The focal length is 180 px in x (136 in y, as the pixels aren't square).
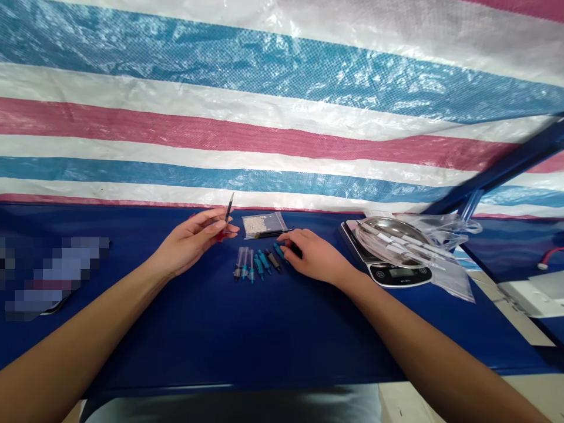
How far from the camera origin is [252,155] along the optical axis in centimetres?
37.7

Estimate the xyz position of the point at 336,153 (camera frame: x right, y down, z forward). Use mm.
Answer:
(106, -149, 365)

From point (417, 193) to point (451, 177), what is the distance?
71mm

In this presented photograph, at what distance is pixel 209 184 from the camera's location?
443mm

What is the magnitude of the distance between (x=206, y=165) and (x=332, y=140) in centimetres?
26.2

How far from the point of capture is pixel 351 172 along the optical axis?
1.419 feet

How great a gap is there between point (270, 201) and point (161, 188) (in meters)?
0.27

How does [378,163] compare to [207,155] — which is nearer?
[207,155]

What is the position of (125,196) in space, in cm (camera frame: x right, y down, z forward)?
(-39.0, -4.8, 43.5)

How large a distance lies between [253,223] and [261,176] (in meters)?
0.15

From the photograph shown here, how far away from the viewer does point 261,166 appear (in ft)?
1.33

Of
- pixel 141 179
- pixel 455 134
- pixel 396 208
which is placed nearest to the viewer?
pixel 455 134

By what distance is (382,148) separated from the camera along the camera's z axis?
37.1cm

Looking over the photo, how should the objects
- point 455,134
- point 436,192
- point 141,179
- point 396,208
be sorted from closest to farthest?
1. point 455,134
2. point 141,179
3. point 436,192
4. point 396,208

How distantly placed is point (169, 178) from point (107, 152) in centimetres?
12.6

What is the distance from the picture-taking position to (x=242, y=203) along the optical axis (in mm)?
485

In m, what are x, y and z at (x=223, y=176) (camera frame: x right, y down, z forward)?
(-0.137, -0.108, 0.423)

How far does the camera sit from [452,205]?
0.48 meters

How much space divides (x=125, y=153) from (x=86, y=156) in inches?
3.36

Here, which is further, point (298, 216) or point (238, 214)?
point (298, 216)

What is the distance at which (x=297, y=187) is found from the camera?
45.7 cm

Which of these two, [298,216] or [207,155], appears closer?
[207,155]

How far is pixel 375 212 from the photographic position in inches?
20.43
